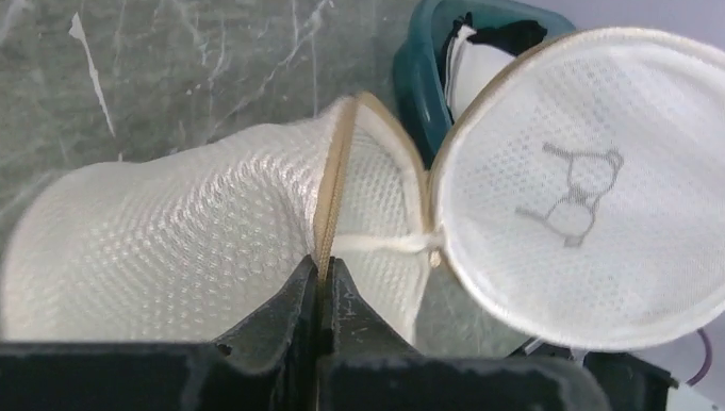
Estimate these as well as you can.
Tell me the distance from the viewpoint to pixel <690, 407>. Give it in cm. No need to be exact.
44 centimeters.
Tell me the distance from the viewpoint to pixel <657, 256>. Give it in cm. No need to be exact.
22 centimeters.
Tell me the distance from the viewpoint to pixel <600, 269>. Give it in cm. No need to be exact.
23 centimeters.
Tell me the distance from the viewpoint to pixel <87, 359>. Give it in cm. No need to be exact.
3 centimeters.
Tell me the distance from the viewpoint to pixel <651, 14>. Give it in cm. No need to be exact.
62 centimeters.
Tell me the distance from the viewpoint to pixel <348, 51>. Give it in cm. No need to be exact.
51 centimeters.
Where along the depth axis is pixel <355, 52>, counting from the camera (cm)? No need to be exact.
51 centimeters.
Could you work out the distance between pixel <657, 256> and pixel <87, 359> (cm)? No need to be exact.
25 centimeters.
